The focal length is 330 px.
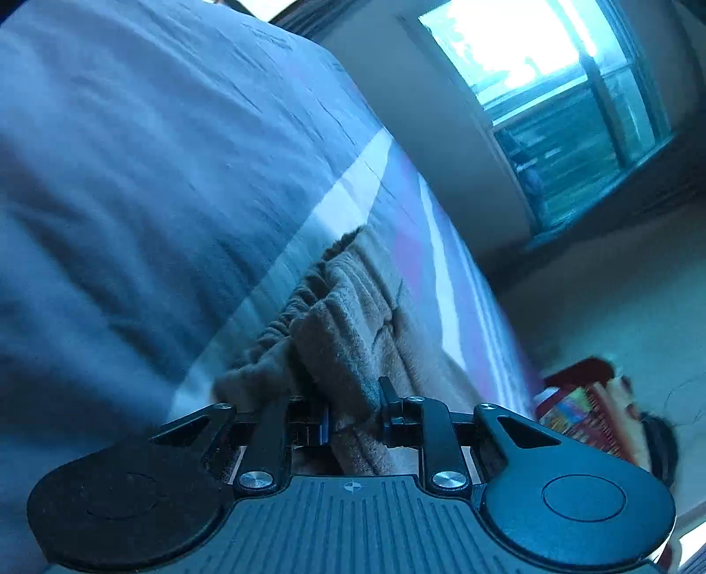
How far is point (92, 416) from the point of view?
2.80 inches

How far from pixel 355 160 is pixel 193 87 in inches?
11.41

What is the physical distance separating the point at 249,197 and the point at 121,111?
0.099 metres

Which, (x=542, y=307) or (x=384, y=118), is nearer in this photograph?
(x=384, y=118)

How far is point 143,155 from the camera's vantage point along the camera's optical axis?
5.11 inches

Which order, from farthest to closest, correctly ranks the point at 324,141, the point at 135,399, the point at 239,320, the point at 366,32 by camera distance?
1. the point at 366,32
2. the point at 324,141
3. the point at 239,320
4. the point at 135,399

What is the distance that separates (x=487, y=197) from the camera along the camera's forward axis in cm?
177.9

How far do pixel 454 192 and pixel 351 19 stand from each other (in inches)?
44.80

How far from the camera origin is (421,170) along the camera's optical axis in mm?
1707

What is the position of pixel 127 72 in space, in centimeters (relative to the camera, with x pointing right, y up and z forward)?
(-14.0, 14.5, 13.2)

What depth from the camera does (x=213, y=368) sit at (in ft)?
0.393

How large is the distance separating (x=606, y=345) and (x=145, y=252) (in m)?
2.157

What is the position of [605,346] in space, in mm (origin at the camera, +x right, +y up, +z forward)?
(1515, -255, 1536)

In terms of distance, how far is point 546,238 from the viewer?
1807mm

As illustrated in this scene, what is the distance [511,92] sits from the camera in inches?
61.84

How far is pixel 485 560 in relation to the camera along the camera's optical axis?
1.52 inches

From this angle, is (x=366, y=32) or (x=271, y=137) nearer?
(x=271, y=137)
